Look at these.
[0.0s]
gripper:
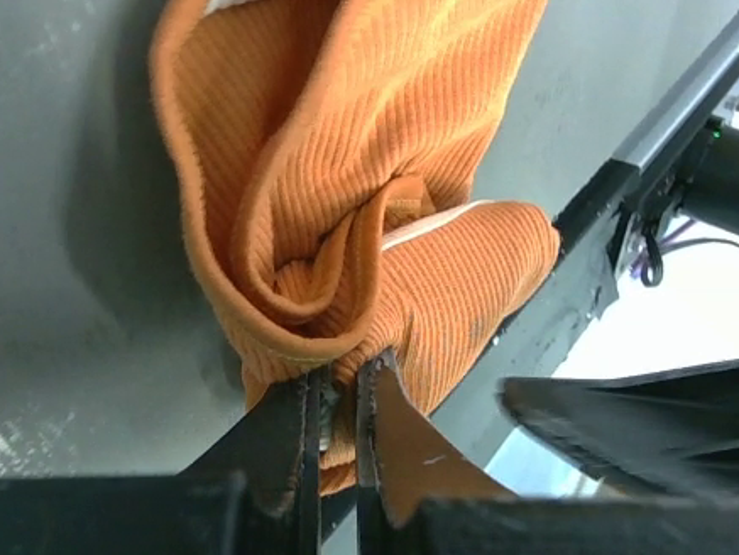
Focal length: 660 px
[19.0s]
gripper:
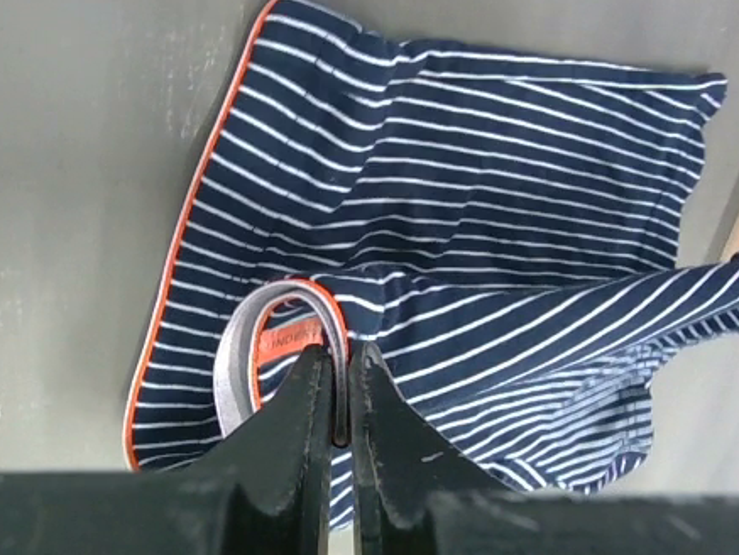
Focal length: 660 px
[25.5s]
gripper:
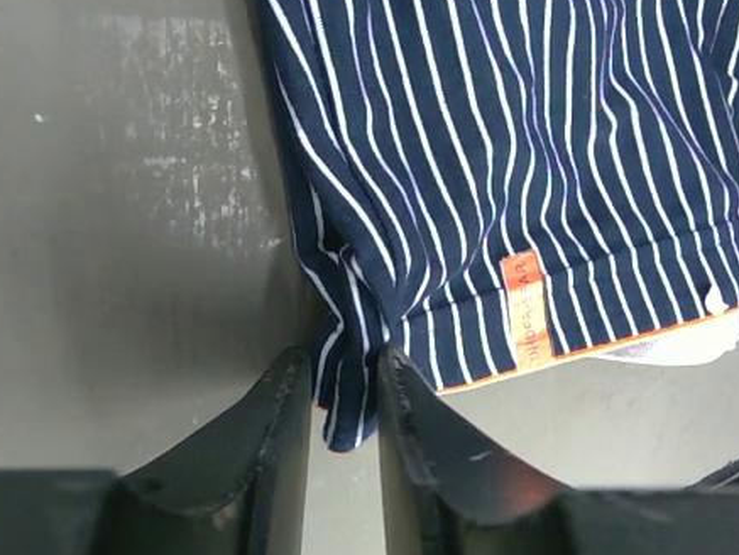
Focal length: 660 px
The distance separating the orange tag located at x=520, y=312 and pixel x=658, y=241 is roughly 4.3 cm.
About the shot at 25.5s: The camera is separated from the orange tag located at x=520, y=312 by 15.8 cm.
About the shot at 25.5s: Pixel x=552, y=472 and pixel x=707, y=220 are 10.4 cm apart.
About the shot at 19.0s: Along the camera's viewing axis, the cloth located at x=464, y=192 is 23.4 cm out.
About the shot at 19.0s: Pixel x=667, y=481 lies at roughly 46.6 cm from the camera.
